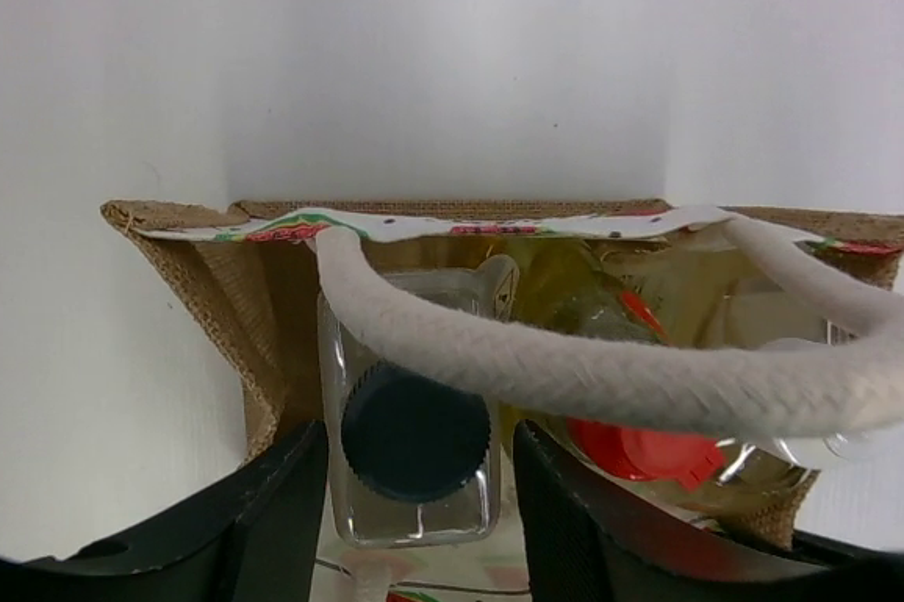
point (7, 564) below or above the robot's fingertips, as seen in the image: below
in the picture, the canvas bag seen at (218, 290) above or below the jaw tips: above
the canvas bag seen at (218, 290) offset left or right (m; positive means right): -0.056
